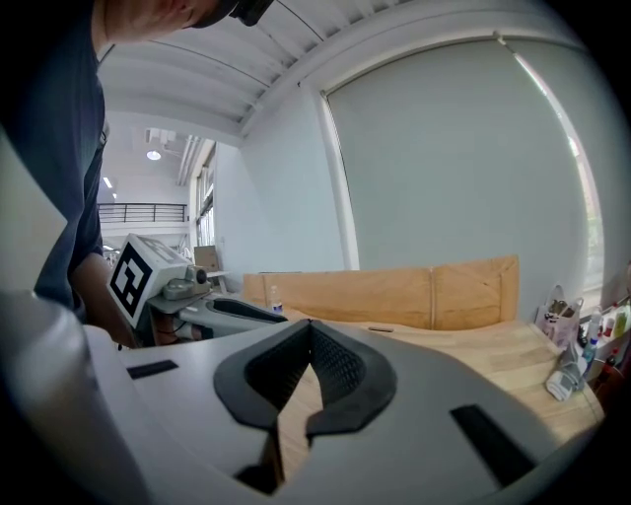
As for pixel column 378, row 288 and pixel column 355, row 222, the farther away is pixel column 355, row 222.
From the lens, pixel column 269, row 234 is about 1.3 meters away.
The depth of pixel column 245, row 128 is 1.5 meters.
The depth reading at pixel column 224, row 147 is 2.1 meters.
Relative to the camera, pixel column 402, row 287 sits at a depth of 0.6 meters.
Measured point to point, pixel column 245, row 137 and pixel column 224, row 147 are 1.0 meters apart.
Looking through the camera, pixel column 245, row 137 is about 1.6 meters away.
